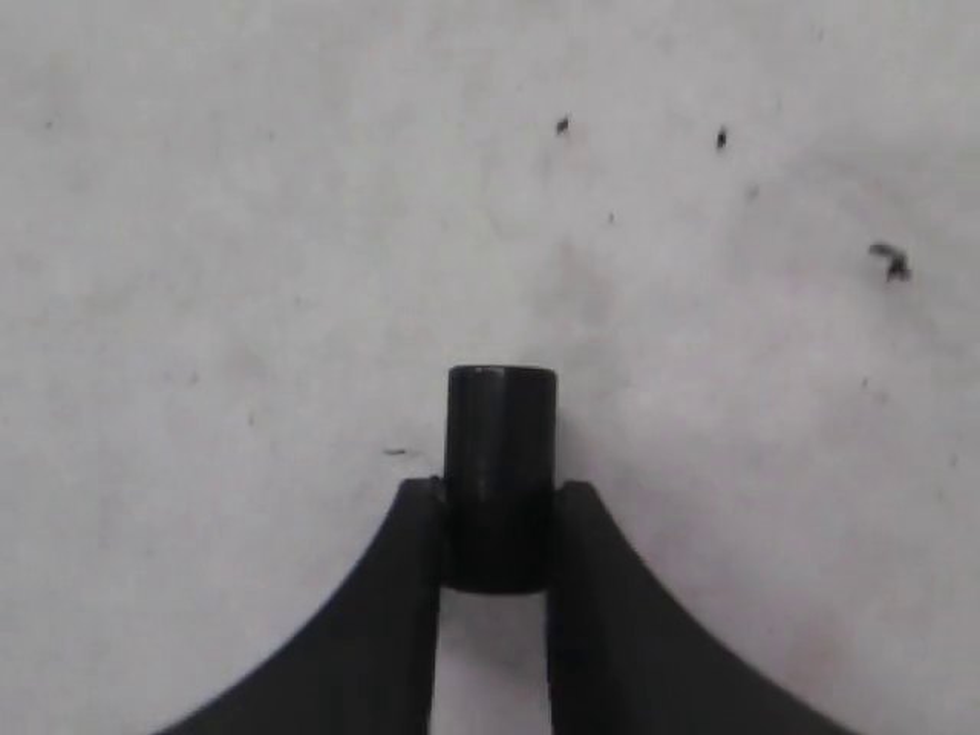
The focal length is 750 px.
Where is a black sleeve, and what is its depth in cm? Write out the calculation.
Position in the image: (499, 435)
Edges: (492, 593), (504, 366)
Apparent size = sqrt((504 - 492)**2 + (593 - 366)**2) = 227 px
Physical size ~ 3.4 cm
Depth = focal length * physical size / apparent size = 750 * 3.4 / 227 = 11.2 cm
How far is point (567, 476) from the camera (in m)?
0.139
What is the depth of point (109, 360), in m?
0.149
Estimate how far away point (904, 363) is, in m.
0.132
